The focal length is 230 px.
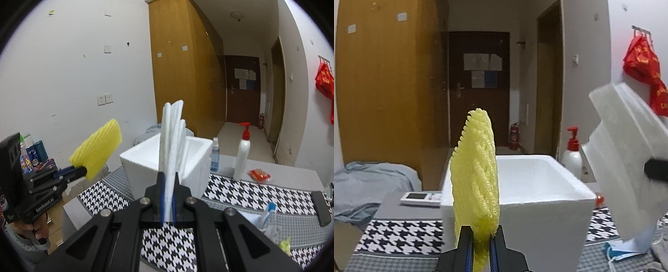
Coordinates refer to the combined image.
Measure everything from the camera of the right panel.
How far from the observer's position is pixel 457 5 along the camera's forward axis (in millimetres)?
3589

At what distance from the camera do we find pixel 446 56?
3438 millimetres

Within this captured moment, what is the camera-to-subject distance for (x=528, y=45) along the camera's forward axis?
10.957ft

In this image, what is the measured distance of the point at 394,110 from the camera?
1.366m

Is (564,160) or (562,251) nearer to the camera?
(562,251)

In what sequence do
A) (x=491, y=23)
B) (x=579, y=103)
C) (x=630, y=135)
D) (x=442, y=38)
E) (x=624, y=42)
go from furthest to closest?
(x=491, y=23) > (x=442, y=38) > (x=579, y=103) > (x=624, y=42) > (x=630, y=135)

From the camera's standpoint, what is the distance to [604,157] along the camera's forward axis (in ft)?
0.737

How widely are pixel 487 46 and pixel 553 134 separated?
2064mm

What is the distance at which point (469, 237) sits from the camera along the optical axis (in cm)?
10.0

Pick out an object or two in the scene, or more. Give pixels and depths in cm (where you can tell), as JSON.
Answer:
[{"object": "remote", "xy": [419, 199], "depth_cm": 53.5}, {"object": "grey sock", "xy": [664, 262], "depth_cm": 29.0}, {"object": "face mask", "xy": [624, 249], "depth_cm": 34.7}, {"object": "yellow foam net sleeve", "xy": [477, 178]}, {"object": "houndstooth cloth", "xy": [404, 238], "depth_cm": 39.1}, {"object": "white foam box", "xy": [548, 208], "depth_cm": 23.1}]

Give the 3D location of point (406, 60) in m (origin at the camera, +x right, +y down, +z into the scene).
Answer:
(-0.578, -0.494, 1.317)

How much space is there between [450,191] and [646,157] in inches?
8.08

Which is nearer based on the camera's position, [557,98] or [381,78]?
[381,78]

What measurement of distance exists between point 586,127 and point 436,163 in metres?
1.454

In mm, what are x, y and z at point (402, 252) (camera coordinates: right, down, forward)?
(-175, 205, 346)

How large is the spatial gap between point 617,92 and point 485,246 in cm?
17.6

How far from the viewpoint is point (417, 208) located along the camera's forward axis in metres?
0.511

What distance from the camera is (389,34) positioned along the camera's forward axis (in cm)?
126.2
